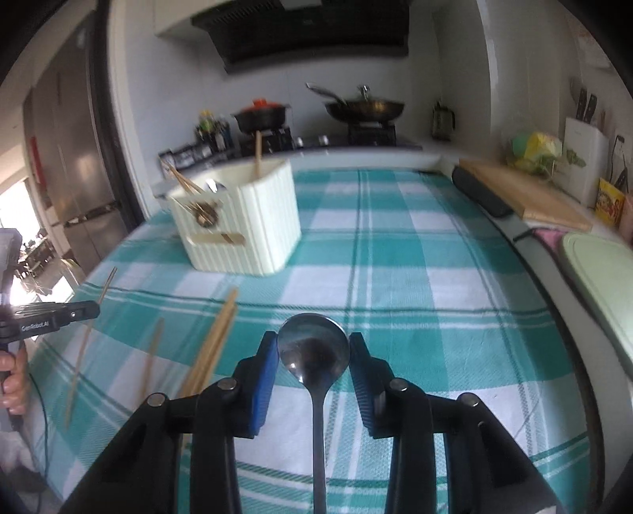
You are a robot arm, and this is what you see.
Q: distance between the spot at (201,322) and the spot at (331,153)? (in centimetres) A rough figure will do. Tell me briefly.
60 cm or so.
Between the spot at (350,176) and the spot at (213,326), which is at greater depth? Tell me briefly.
The spot at (350,176) lies farther out.
Can you tell how far the spot at (287,239) is from the camera? (in centimetres) A rough figure will do. Tell me briefly.
Around 34 cm.
Going by depth from the camera, is the spot at (366,160) the nearer one relative to the spot at (246,279)? Write 1 for yes and 0 for no.
0
Tell me the distance from the viewpoint to the spot at (331,153). (in centimetres) A rough figure will do. Tell me briefly.
Approximately 66 cm.
How far is the spot at (201,322) from me, looking through this camera? (in centimetres) A rough figure will do. Tell me briefly.
About 27 cm from the camera.
